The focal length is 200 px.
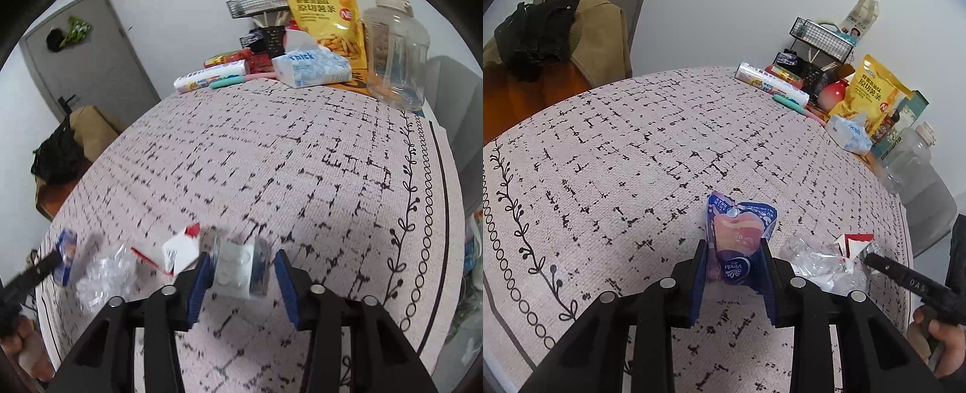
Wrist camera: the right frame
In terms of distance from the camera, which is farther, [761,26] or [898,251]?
[761,26]

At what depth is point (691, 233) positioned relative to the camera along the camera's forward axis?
0.170 m

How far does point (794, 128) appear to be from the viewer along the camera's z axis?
0.387 metres

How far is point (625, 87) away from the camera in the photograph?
27.6cm

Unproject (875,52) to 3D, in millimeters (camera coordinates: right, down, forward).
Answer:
(663, -640, 535)

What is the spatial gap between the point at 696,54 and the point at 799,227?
1231 mm

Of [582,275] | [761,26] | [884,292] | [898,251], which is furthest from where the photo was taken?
[761,26]

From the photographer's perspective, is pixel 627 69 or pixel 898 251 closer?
pixel 898 251

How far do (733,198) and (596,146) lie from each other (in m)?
0.163

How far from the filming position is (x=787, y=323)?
0.209 ft

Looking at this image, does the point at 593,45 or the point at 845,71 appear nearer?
the point at 593,45

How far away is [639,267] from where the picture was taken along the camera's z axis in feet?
0.447

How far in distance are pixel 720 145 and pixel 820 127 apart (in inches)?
13.20

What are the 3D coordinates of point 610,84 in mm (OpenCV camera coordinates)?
(-198, -191, 272)

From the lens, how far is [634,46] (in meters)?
1.197

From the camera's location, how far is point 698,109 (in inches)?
11.81

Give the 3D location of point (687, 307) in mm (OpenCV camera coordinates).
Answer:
(-14, 41, 67)

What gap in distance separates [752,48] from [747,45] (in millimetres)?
37

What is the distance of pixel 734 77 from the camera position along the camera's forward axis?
0.459 meters

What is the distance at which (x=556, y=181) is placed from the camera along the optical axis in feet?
0.475

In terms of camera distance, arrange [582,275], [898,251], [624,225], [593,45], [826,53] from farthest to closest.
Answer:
[826,53]
[593,45]
[898,251]
[624,225]
[582,275]

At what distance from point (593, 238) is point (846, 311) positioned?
0.168 meters

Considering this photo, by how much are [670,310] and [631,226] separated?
105 mm
